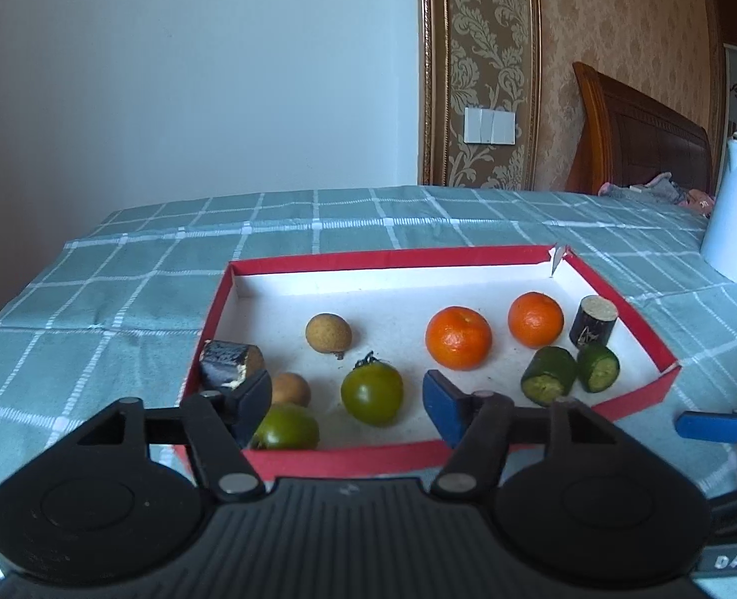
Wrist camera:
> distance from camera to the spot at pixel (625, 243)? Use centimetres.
approx. 46.1 cm
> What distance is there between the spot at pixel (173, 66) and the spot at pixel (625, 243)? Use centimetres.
approx. 88.6 cm
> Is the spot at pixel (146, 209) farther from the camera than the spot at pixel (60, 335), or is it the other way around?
the spot at pixel (146, 209)
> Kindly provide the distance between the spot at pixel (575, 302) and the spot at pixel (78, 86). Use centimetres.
approx. 93.1 cm
